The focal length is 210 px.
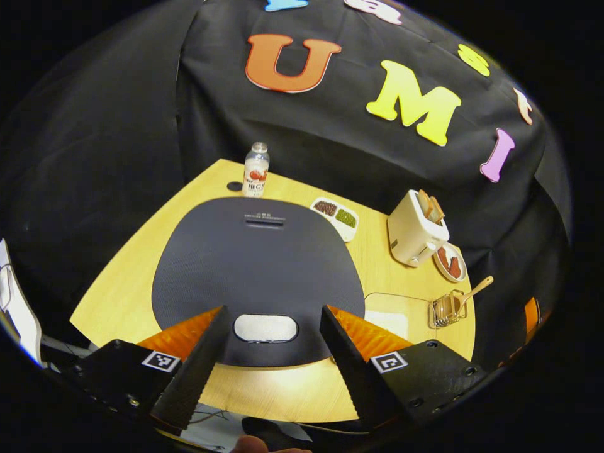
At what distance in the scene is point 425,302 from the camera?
411 mm

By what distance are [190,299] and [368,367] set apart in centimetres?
16.1

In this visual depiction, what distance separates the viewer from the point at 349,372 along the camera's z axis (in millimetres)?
81

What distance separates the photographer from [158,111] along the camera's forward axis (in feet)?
1.50

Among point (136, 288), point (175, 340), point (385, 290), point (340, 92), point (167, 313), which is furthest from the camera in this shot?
point (340, 92)

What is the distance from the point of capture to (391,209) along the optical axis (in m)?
0.79

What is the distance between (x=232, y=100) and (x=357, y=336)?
760mm

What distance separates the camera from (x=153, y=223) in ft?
1.20

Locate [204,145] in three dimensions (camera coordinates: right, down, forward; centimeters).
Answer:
(-38.0, -37.1, 66.6)

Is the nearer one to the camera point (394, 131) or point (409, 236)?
point (409, 236)

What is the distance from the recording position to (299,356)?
14.2 cm

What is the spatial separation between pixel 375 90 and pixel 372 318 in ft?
2.39

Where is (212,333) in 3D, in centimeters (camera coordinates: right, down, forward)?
(-5.5, 7.8, 10.1)

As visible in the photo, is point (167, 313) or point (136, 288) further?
point (136, 288)

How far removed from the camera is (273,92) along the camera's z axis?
51.4 cm

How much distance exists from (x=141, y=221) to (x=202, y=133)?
0.52 meters

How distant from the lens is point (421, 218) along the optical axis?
42.9cm

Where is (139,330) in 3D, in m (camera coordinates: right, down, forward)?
(-0.265, 0.201, 0.206)

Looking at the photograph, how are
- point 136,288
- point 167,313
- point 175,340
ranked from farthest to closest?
1. point 136,288
2. point 167,313
3. point 175,340

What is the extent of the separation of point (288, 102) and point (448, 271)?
804 mm

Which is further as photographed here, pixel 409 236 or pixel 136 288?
pixel 409 236

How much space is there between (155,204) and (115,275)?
1.928 feet

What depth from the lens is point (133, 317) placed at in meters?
0.22
